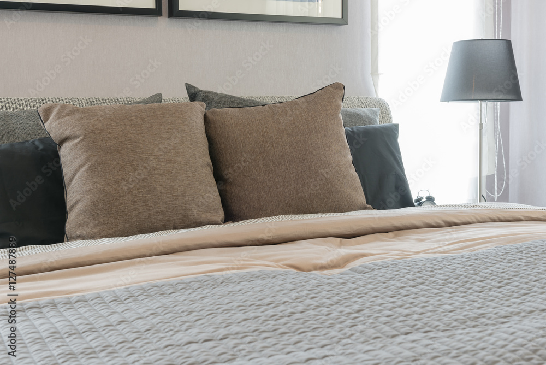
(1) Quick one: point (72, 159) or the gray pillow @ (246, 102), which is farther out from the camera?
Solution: The gray pillow @ (246, 102)
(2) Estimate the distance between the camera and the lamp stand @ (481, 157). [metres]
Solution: 3.01 m
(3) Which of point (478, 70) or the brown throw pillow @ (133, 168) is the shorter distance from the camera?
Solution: The brown throw pillow @ (133, 168)
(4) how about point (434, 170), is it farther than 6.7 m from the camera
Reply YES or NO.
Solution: NO
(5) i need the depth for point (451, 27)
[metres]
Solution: 3.19 m
